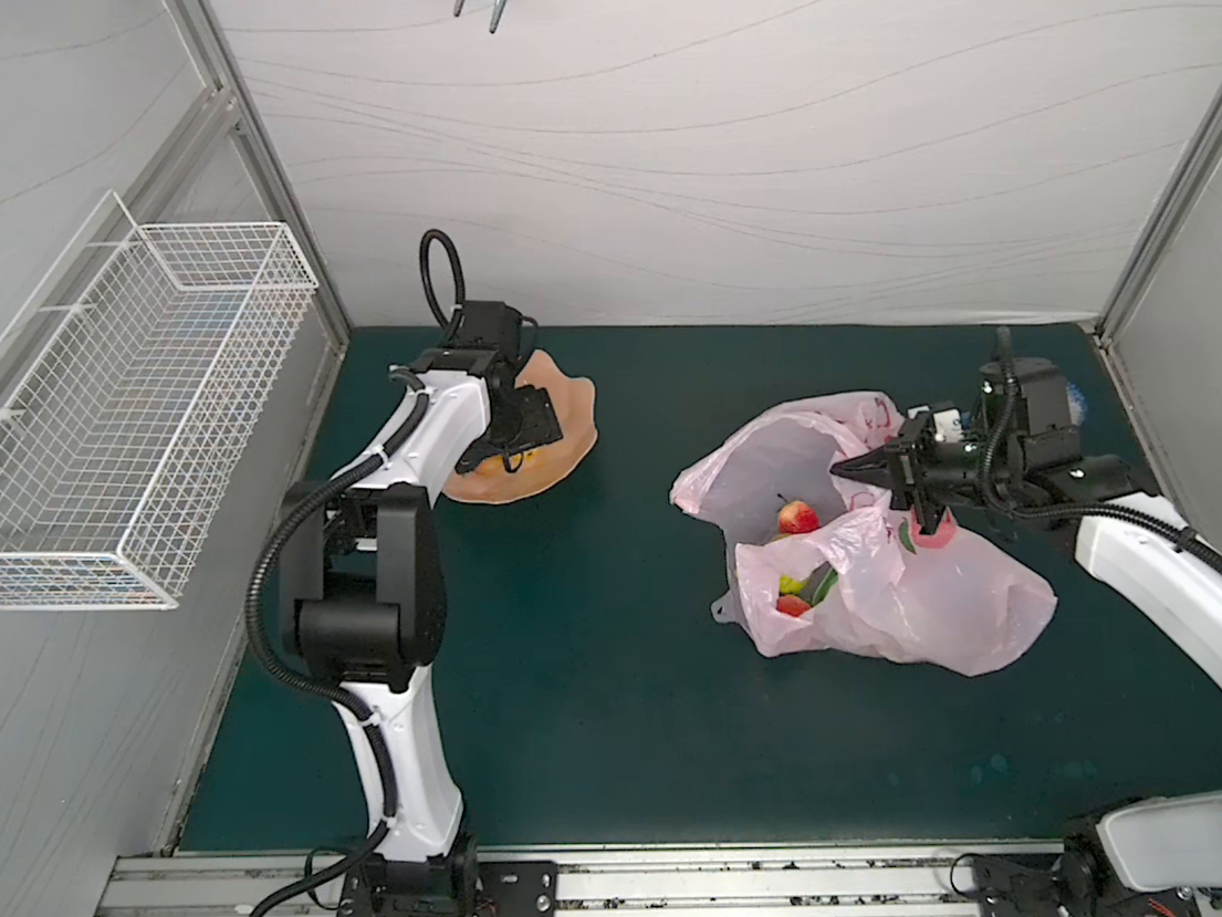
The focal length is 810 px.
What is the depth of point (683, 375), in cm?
108.0
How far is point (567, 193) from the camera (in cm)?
109.9
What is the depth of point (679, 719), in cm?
86.6
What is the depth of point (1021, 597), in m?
0.829
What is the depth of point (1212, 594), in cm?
50.8
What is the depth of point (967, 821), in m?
0.810
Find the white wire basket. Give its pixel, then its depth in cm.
(96, 450), 70.1 cm
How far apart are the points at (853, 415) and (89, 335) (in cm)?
72.3
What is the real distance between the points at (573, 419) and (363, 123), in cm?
45.4
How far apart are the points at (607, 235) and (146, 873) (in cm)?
87.7
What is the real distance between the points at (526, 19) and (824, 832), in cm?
91.5
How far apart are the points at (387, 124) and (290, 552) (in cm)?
66.3
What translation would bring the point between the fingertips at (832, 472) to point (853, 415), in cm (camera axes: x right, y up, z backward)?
3.3, 5.6, -6.3
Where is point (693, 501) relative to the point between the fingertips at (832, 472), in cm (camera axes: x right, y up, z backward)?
-13.8, -3.8, -7.3
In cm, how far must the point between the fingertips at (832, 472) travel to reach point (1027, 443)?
20.7
